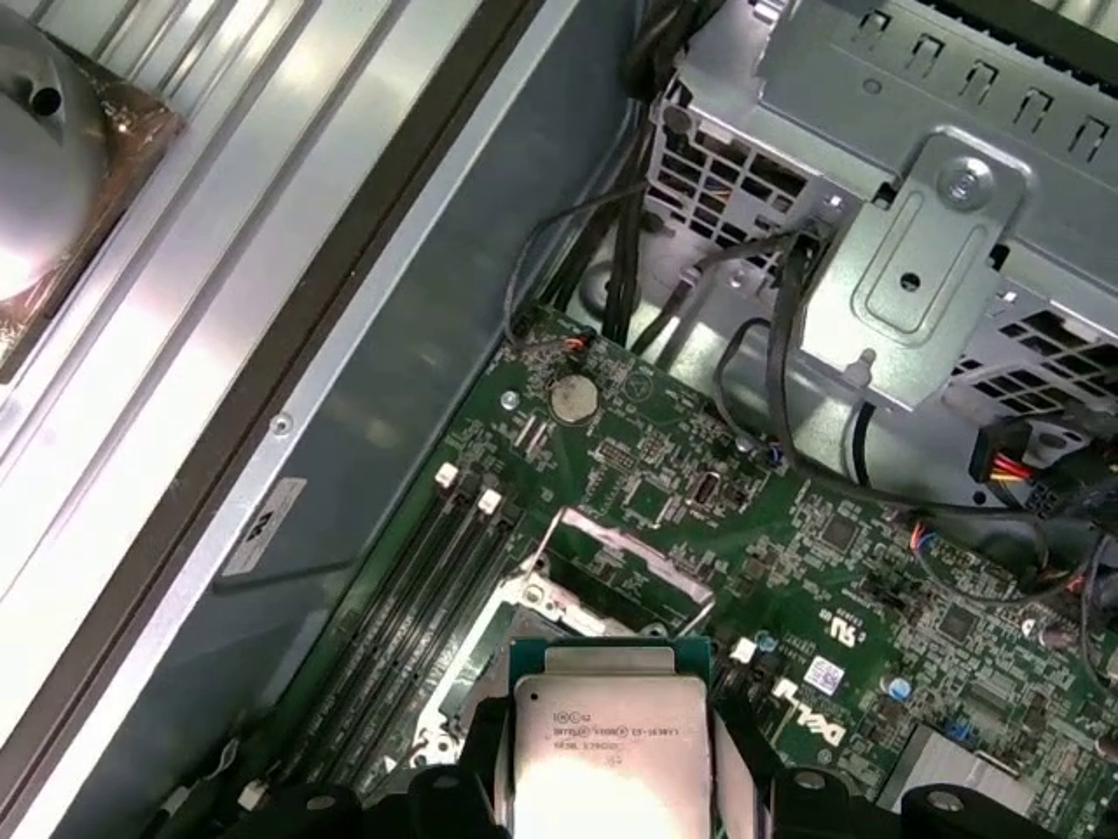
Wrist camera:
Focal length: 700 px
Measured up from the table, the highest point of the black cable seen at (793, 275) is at 9.1 cm.
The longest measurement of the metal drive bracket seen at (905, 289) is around 7.8 cm.
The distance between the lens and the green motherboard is 28.1 cm.
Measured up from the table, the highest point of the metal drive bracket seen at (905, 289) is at 9.8 cm.
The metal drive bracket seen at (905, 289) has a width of 4.8 cm.
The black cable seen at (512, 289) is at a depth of 26.3 cm.
